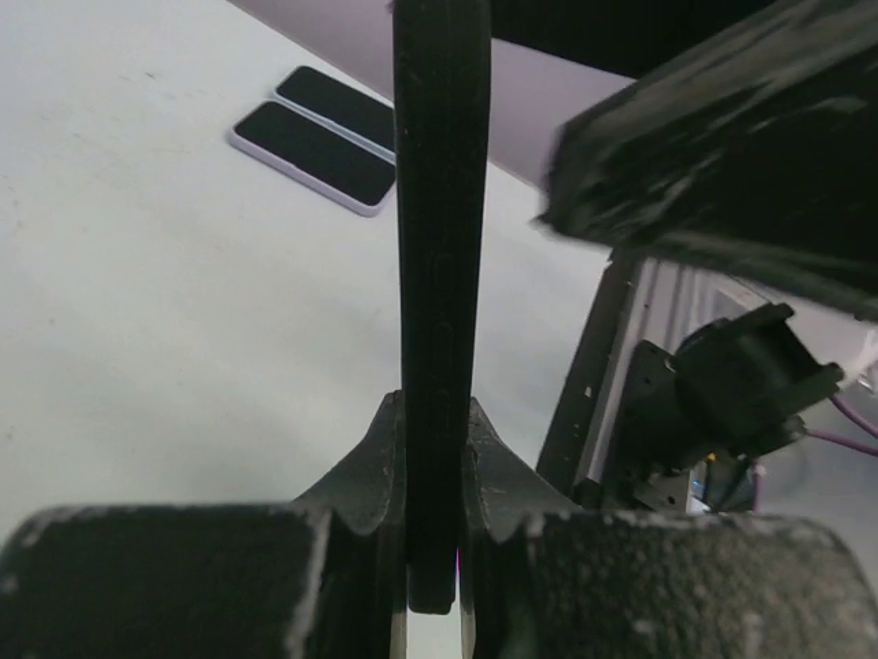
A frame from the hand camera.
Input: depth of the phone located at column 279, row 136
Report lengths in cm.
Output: ~48.4 centimeters
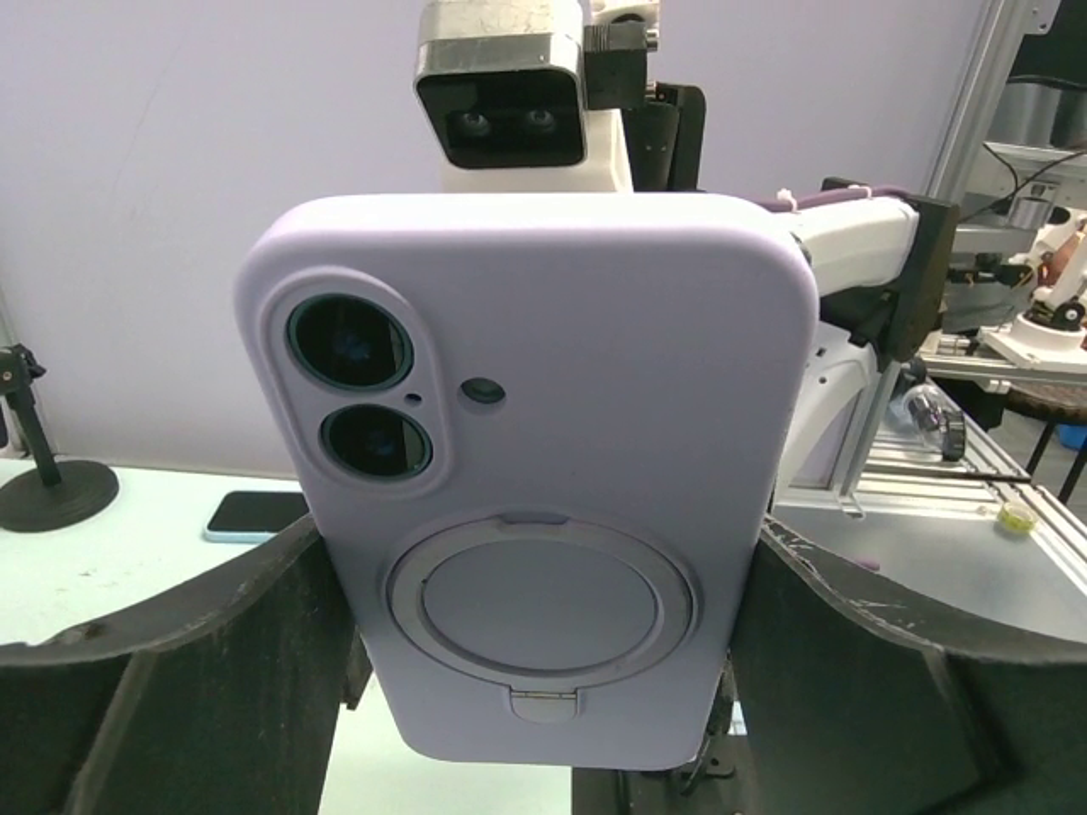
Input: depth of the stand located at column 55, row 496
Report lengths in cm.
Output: ~69.8 centimeters
